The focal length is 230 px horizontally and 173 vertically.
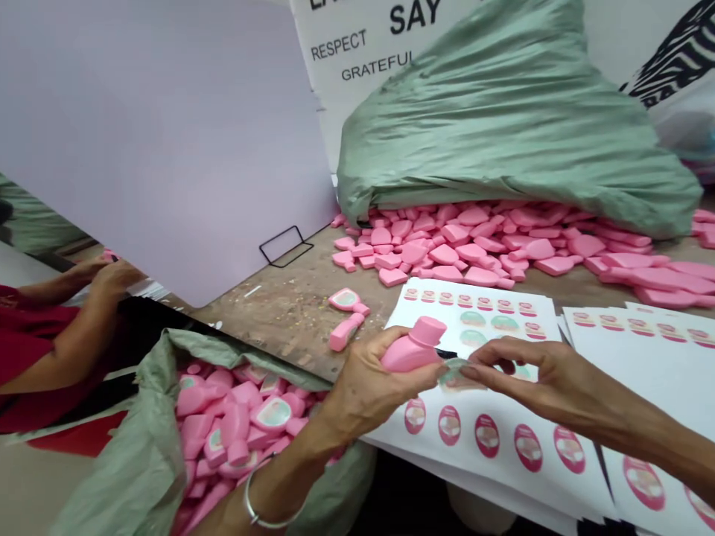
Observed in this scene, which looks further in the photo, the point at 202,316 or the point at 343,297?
the point at 202,316

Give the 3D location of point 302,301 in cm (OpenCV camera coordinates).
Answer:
(-12.3, 9.9, 51.9)

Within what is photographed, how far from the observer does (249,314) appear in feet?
1.66

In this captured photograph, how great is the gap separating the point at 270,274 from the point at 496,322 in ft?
1.76

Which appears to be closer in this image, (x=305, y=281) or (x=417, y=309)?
(x=417, y=309)

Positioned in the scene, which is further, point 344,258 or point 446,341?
point 344,258

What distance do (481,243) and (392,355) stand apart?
1.485ft

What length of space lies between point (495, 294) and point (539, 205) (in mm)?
360

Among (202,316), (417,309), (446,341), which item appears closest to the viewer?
(446,341)

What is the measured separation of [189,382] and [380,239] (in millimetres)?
600

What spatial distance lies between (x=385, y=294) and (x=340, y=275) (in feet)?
0.46

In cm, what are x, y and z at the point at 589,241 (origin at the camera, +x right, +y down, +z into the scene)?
(49.7, -7.5, 49.7)

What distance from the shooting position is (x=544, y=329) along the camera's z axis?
373mm

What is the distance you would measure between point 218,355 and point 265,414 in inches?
7.28

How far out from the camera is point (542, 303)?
0.42m

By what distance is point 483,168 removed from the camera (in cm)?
56.8

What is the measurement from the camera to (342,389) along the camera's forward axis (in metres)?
0.18

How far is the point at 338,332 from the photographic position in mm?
375

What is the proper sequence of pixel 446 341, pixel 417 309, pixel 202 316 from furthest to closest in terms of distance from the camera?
pixel 202 316, pixel 417 309, pixel 446 341

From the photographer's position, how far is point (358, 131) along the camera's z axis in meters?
0.71

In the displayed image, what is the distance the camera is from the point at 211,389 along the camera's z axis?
0.42 m

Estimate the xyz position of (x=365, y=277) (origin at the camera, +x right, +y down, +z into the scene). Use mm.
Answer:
(20, 30, 560)

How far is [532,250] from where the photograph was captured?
0.51 metres
